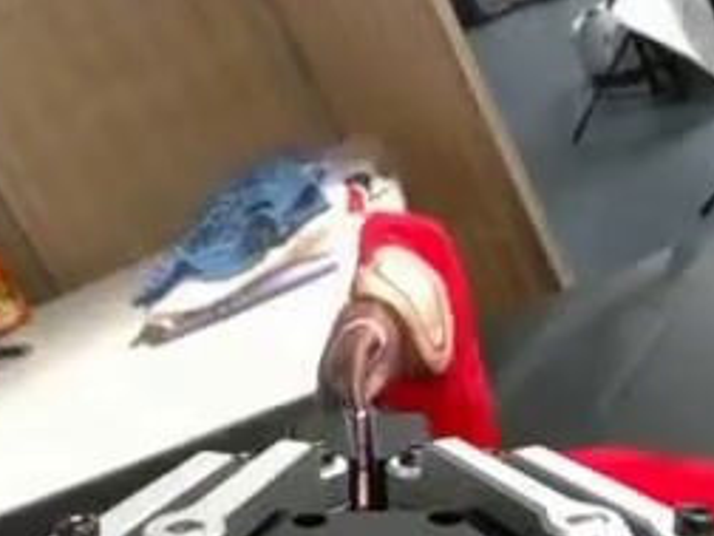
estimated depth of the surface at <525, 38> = 5.21 metres
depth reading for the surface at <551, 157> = 3.37 metres
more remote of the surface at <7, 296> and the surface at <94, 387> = the surface at <7, 296>
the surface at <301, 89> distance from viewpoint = 1.43 metres
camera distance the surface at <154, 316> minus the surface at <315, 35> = -0.37 metres
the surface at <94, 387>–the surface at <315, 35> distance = 0.62 metres
